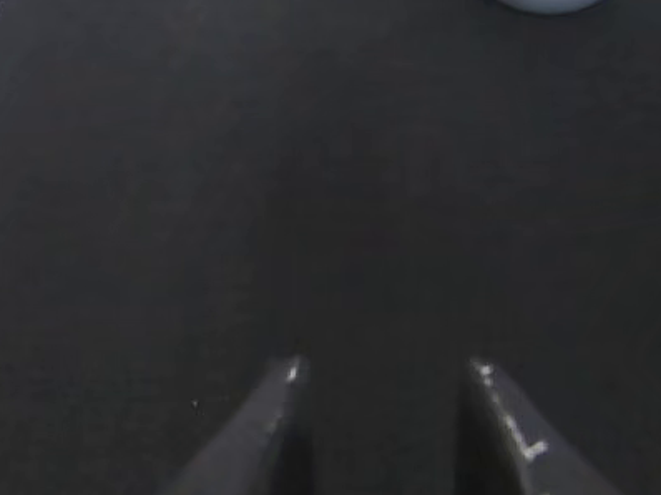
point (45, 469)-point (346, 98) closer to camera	point (45, 469)
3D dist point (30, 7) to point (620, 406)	0.404 m
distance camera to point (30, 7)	0.499 m
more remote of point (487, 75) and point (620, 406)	point (487, 75)
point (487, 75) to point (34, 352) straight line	0.257 m
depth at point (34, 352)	0.343 m
